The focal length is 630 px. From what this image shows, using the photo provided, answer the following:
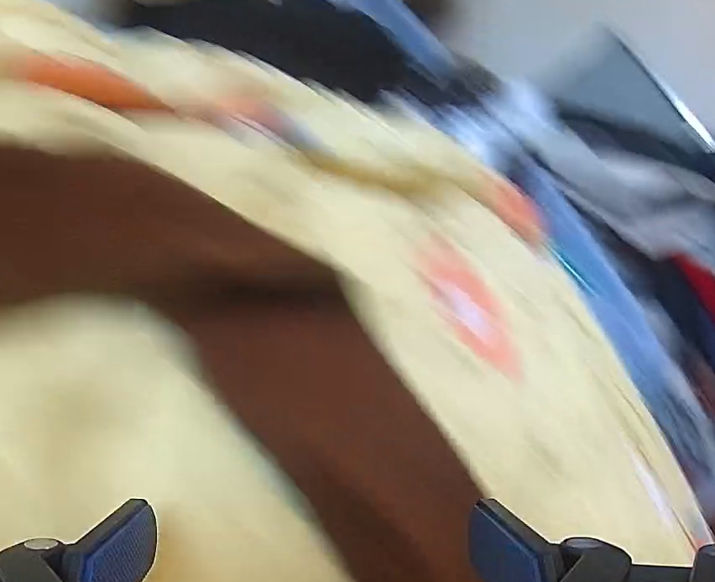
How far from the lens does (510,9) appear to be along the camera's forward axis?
7.955ft

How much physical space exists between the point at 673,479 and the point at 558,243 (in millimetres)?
405

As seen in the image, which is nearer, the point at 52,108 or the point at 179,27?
the point at 52,108

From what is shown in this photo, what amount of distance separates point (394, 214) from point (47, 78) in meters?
0.230

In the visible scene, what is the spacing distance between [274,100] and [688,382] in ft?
6.016

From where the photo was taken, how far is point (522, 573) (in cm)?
11.0

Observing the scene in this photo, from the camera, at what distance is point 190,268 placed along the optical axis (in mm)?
213

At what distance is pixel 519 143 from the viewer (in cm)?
69.7

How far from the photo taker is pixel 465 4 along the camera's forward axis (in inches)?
99.39

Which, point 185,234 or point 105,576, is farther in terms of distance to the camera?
point 185,234

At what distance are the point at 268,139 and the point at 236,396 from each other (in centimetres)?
16.8

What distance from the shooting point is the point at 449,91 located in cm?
86.8

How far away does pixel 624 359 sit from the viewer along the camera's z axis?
80.6 centimetres

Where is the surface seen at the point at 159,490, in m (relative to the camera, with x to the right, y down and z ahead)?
(-0.052, 0.051, 0.152)

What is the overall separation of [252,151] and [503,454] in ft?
0.658

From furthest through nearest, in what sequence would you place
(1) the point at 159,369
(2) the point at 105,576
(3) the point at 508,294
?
(3) the point at 508,294 > (1) the point at 159,369 > (2) the point at 105,576

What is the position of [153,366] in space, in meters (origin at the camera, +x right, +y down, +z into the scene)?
(-0.060, 0.022, 0.178)

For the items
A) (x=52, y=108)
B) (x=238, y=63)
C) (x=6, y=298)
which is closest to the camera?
(x=6, y=298)

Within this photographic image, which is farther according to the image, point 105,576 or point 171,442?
point 171,442

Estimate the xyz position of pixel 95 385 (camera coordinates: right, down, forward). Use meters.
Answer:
(-0.071, 0.025, 0.159)

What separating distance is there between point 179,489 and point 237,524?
0.77 inches

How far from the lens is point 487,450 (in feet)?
1.017

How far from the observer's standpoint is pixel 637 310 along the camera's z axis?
88.0 cm
